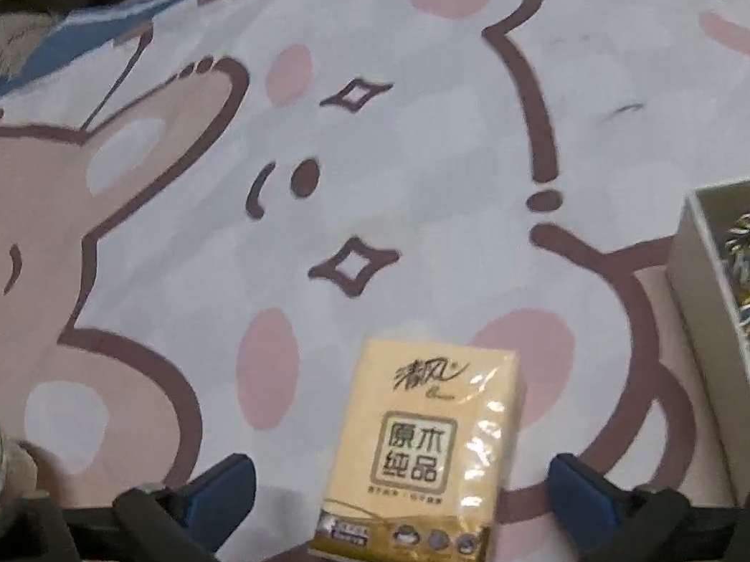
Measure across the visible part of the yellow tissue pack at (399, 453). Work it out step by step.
Real size: about 5.2 cm
Opposite edges: (339, 442), (505, 475)
Size in pixels = sqrt((505 - 339)^2 + (475 - 442)^2) = 169 px
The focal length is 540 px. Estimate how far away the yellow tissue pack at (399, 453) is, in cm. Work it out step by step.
Depth = focal length * real size / size in pixels = 540 * 5.2 / 169 = 16.6 cm
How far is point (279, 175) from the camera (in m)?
0.241
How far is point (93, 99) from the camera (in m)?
0.315
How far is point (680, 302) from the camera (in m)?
0.175
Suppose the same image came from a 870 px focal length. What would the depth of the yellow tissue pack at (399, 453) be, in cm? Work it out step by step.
Depth = focal length * real size / size in pixels = 870 * 5.2 / 169 = 26.8 cm
